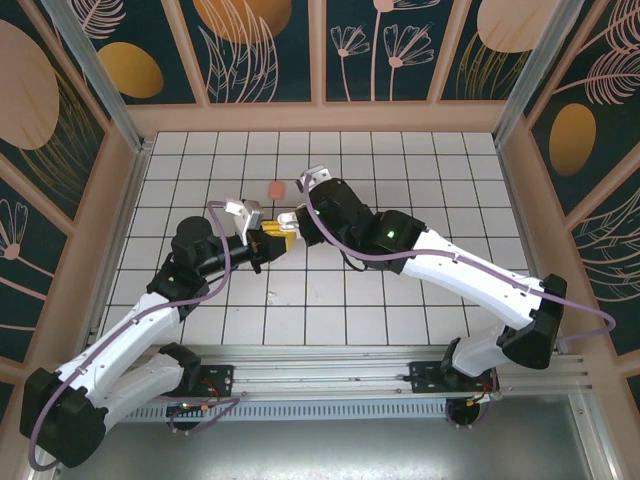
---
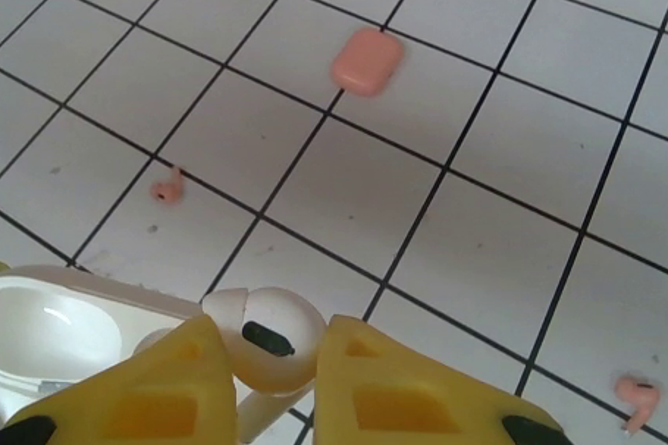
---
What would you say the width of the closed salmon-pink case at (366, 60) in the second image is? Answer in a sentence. Measured across, the closed salmon-pink case at (366, 60) in the second image comes to 4.6 centimetres.
